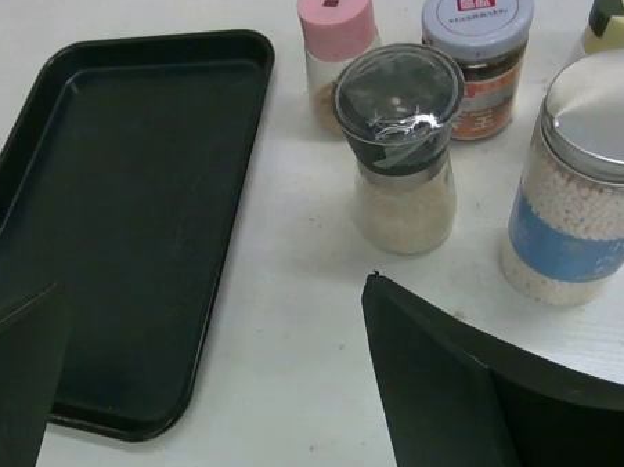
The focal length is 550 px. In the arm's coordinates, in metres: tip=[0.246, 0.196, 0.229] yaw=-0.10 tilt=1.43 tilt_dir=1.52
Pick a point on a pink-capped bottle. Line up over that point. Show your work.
Pink-capped bottle: pixel (336, 17)
Spot straight below the gripper: (338, 433)
Error right in the picture ~ 0.041 m
Error up in the picture ~ 0.218 m
Picture right, in the arm's axes = (cos(yaw), sin(yaw)) = (cos(-0.10), sin(-0.10)) = (0.995, -0.100)
Picture up, in the arm's axes = (-sin(yaw), cos(yaw)) = (0.100, 0.995)
Move = error right * picture right + error up * picture up = 0.041 * (0.995, -0.100) + 0.218 * (0.100, 0.995) = (0.063, 0.213) m
Goal = tip + move = (0.246, 0.196) + (0.063, 0.213) = (0.309, 0.409) m
Length of the move = sqrt(0.063**2 + 0.213**2) = 0.222 m
Lined up before moving (within 0.02 m)? 0.222 >= 0.02, so no
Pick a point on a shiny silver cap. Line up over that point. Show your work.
Shiny silver cap: pixel (608, 109)
Spot straight below the gripper: (338, 433)
Error right in the picture ~ 0.136 m
Error up in the picture ~ 0.082 m
Picture right, in the arm's axes = (cos(yaw), sin(yaw)) = (cos(-0.10), sin(-0.10)) = (0.995, -0.100)
Picture up, in the arm's axes = (-sin(yaw), cos(yaw)) = (0.100, 0.995)
Move = error right * picture right + error up * picture up = 0.136 * (0.995, -0.100) + 0.082 * (0.100, 0.995) = (0.144, 0.068) m
Goal = tip + move = (0.246, 0.196) + (0.144, 0.068) = (0.390, 0.264) m
Length of the move = sqrt(0.144**2 + 0.068**2) = 0.159 m
Lined up before moving (within 0.02 m)? 0.159 >= 0.02, so no
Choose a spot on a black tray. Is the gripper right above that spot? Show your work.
Black tray: pixel (109, 199)
Spot straight below the gripper: (338, 433)
Error right in the picture ~ -0.168 m
Error up in the picture ~ 0.196 m
Picture right, in the arm's axes = (cos(yaw), sin(yaw)) = (cos(-0.10), sin(-0.10)) = (0.995, -0.100)
Picture up, in the arm's axes = (-sin(yaw), cos(yaw)) = (0.100, 0.995)
Move = error right * picture right + error up * picture up = -0.168 * (0.995, -0.100) + 0.196 * (0.100, 0.995) = (-0.148, 0.212) m
Goal = tip + move = (0.246, 0.196) + (-0.148, 0.212) = (0.098, 0.408) m
Length of the move = sqrt((-0.148)**2 + 0.212**2) = 0.259 m
Lined up (within 0.02 m)? 0.259 >= 0.02, so no
